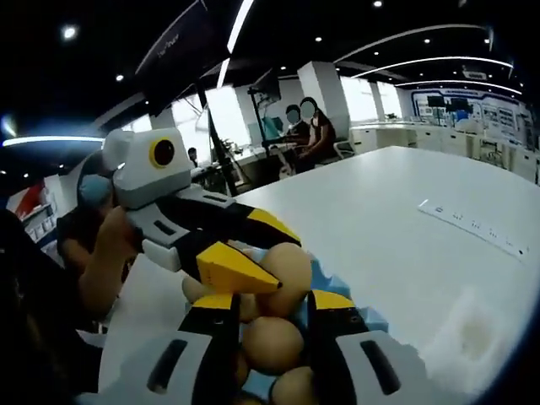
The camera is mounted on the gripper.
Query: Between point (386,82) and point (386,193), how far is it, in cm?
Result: 734.4
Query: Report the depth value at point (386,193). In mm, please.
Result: 332
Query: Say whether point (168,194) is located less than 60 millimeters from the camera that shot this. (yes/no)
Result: no
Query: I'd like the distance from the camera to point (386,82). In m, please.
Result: 4.346
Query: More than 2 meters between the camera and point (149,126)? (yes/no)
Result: yes
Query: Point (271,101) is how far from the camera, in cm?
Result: 147.4
